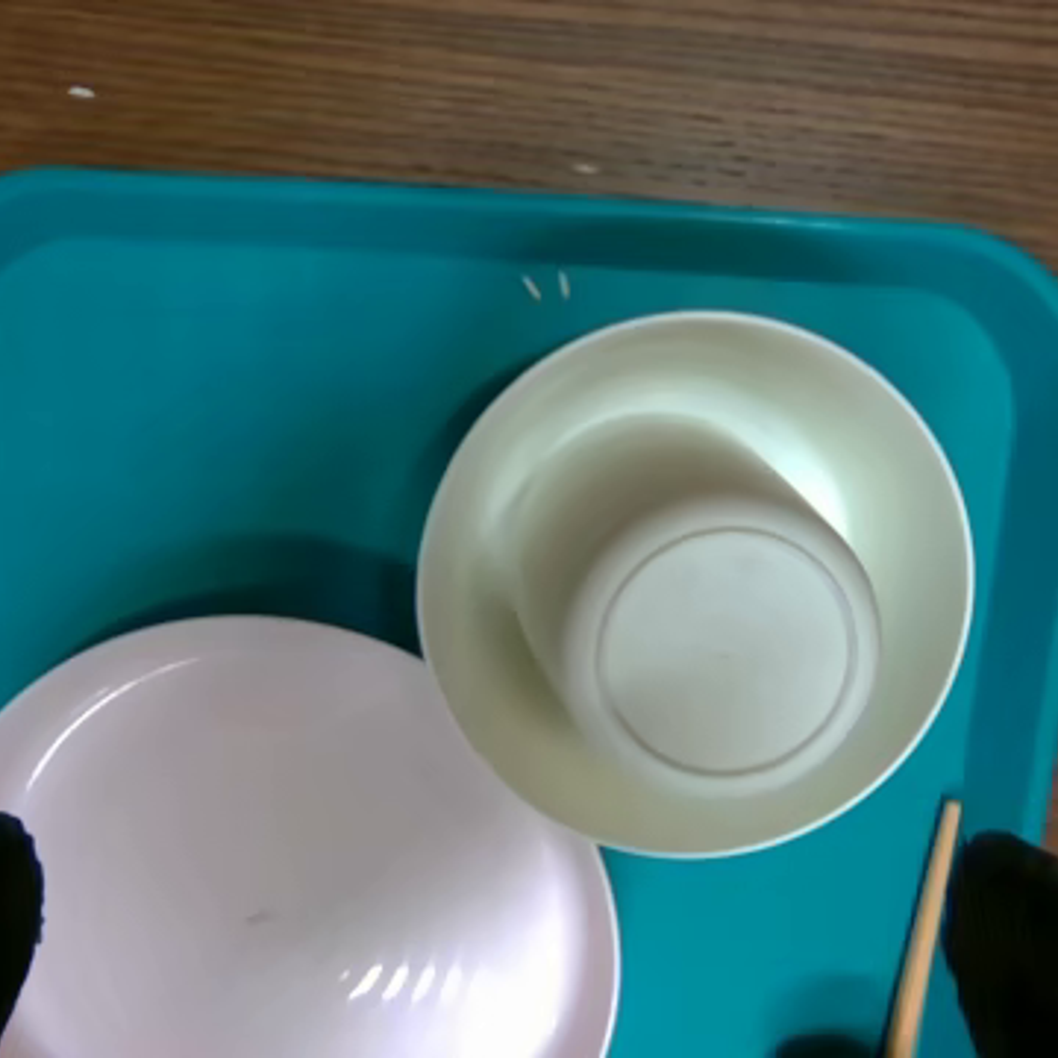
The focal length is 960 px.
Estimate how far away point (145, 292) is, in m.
0.244
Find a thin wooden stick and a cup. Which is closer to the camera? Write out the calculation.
Thin wooden stick: pixel (915, 974), depth ≈ 26.6 cm
Cup: pixel (686, 583), depth ≈ 16.1 cm
Comparison: 16.1 < 26.6
Closer: cup
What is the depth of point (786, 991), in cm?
27.0
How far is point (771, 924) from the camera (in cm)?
26.6
